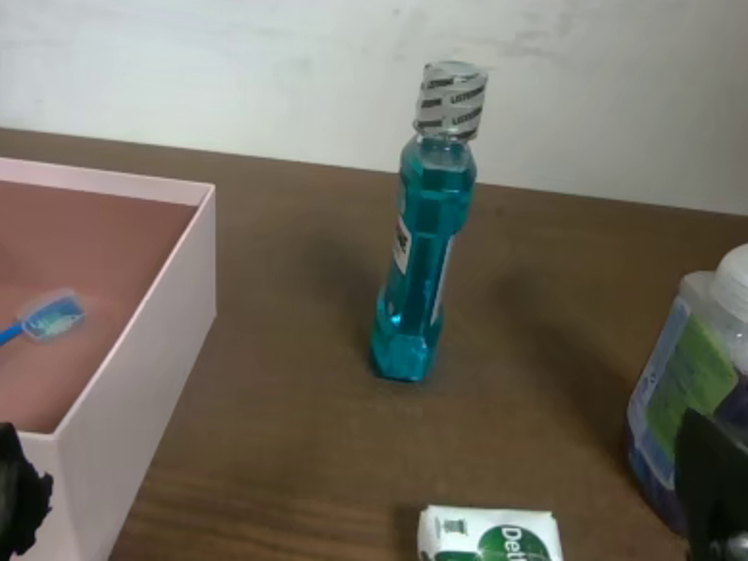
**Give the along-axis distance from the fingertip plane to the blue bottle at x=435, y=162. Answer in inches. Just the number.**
8.4

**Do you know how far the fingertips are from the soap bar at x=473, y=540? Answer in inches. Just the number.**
7.1

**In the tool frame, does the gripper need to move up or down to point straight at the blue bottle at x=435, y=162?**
down

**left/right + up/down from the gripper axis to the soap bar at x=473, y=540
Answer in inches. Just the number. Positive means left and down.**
(-2.3, 5.5)

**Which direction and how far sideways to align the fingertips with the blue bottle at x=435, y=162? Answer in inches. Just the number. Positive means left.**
-2.0

